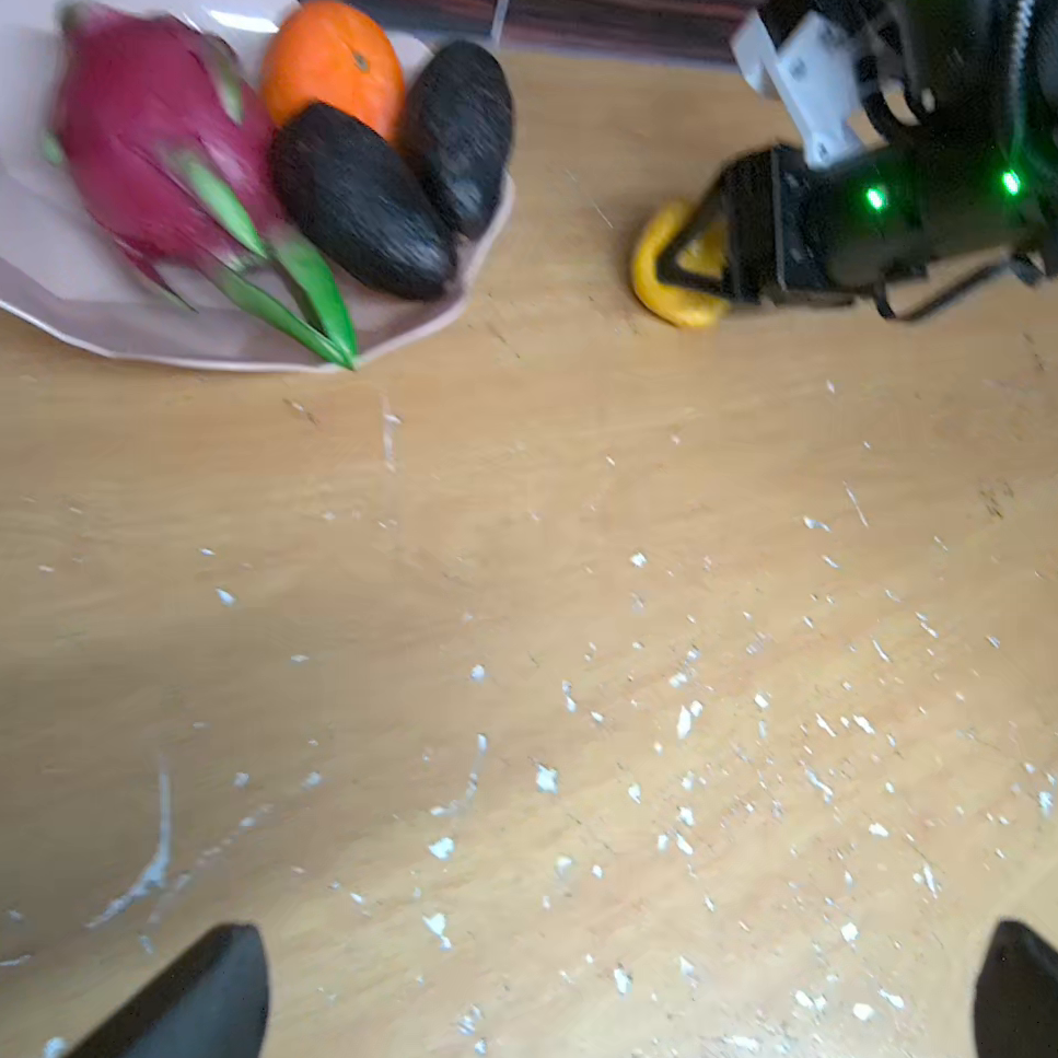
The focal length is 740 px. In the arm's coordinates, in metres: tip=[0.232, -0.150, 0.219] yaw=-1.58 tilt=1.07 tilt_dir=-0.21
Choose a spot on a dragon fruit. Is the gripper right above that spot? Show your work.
Dragon fruit: at (160, 129)
Going straight down, the gripper lands at: (391, 1006)
Offset right in the image: about -0.138 m
Offset up in the image: about 0.266 m
Image right, in the arm's axes = (cos(yaw), sin(yaw)) = (cos(-1.58), sin(-1.58)) = (-0.009, -1.000)
Image up, in the arm's axes = (-sin(yaw), cos(yaw)) = (1.000, -0.009)
Move = offset right * image right + offset up * image up = -0.138 * (-0.009, -1.000) + 0.266 * (1.000, -0.009) = (0.267, 0.136) m
Goal = tip + move = (0.232, -0.150) + (0.267, 0.136) = (0.499, -0.014) m
Distance to move = sqrt(0.267^2 + 0.136^2) = 0.300 m
Lined up (within 0.02 m)? 0.300 >= 0.02, so no
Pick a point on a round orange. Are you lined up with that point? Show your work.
Round orange: at (328, 60)
Going straight down, the gripper lands at: (391, 1006)
Offset right in the image: about -0.089 m
Offset up in the image: about 0.329 m
Image right, in the arm's axes = (cos(yaw), sin(yaw)) = (cos(-1.58), sin(-1.58)) = (-0.009, -1.000)
Image up, in the arm's axes = (-sin(yaw), cos(yaw)) = (1.000, -0.009)
Move = offset right * image right + offset up * image up = -0.089 * (-0.009, -1.000) + 0.329 * (1.000, -0.009) = (0.330, 0.086) m
Goal = tip + move = (0.232, -0.150) + (0.330, 0.086) = (0.562, -0.064) m
Distance to move = sqrt(0.330^2 + 0.086^2) = 0.341 m
Lined up (within 0.02 m)? 0.341 >= 0.02, so no
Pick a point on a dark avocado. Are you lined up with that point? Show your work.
Dark avocado: at (350, 193)
Going straight down, the gripper lands at: (391, 1006)
Offset right in the image: about -0.067 m
Offset up in the image: about 0.259 m
Image right, in the arm's axes = (cos(yaw), sin(yaw)) = (cos(-1.58), sin(-1.58)) = (-0.009, -1.000)
Image up, in the arm's axes = (-sin(yaw), cos(yaw)) = (1.000, -0.009)
Move = offset right * image right + offset up * image up = -0.067 * (-0.009, -1.000) + 0.259 * (1.000, -0.009) = (0.260, 0.065) m
Goal = tip + move = (0.232, -0.150) + (0.260, 0.065) = (0.492, -0.085) m
Distance to move = sqrt(0.260^2 + 0.065^2) = 0.268 m
Lined up (within 0.02 m)? 0.268 >= 0.02, so no
